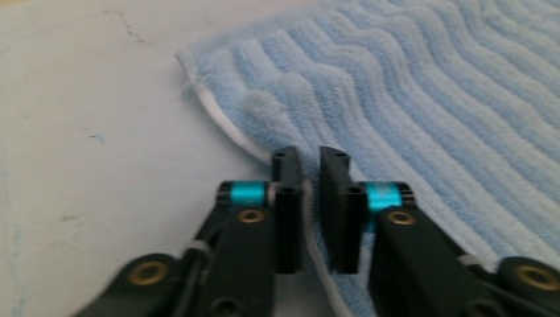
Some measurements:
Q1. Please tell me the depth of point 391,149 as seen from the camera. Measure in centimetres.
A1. 11

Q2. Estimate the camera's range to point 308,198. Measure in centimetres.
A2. 9

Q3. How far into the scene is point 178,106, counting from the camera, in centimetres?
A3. 13

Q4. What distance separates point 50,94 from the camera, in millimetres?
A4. 131

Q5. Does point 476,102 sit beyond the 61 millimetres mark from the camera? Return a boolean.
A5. true

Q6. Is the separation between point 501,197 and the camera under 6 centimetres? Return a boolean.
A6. false

